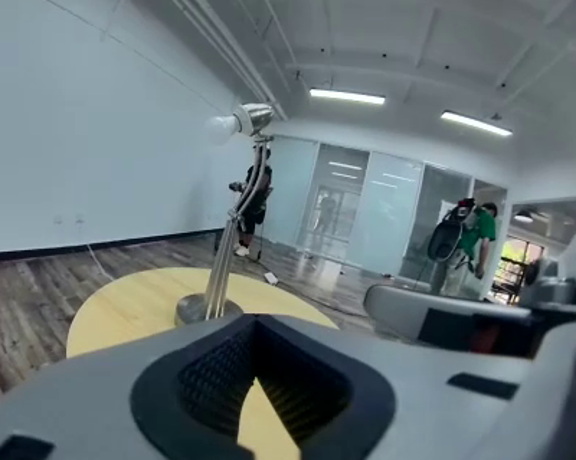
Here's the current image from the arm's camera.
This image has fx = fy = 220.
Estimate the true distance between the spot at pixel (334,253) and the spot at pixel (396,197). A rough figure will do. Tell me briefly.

Estimated: 1.7 meters.

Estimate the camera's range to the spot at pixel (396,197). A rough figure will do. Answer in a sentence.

I'd estimate 4.2 meters.

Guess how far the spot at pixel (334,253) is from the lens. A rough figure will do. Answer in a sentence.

It's 4.6 meters away.

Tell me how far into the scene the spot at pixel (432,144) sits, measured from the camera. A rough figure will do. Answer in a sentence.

The depth is 3.9 meters.

